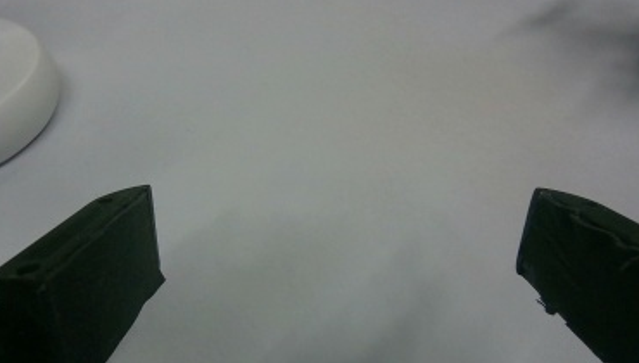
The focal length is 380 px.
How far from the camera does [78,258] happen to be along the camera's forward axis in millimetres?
61

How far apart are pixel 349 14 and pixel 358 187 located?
18.2cm

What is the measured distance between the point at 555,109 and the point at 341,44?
6.14 inches

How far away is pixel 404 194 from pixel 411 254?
3.5 centimetres

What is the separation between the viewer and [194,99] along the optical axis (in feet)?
0.736

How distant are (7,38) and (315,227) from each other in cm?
19.3

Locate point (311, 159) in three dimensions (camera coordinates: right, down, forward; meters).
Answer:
(-0.005, -0.012, 0.205)

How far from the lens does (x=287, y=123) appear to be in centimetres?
22.1

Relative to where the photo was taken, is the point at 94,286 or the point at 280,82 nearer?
the point at 94,286

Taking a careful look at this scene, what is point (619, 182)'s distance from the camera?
0.739ft

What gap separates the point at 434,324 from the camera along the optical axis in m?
0.157

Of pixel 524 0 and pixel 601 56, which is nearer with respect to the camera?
pixel 601 56

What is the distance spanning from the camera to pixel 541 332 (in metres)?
0.161

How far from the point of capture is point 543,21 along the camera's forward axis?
0.344 m

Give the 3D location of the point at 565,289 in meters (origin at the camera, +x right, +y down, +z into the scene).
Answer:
(0.049, 0.021, 0.076)

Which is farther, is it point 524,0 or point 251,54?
point 524,0

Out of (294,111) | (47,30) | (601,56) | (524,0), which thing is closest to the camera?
(294,111)

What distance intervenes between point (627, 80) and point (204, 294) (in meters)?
0.341

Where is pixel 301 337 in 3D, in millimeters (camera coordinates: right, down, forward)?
(-7, 61, 146)

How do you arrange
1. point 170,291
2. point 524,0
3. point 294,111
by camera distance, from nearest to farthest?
point 170,291
point 294,111
point 524,0

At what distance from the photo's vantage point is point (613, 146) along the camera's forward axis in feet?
0.808

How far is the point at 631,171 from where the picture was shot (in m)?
0.232

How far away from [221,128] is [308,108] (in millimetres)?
55
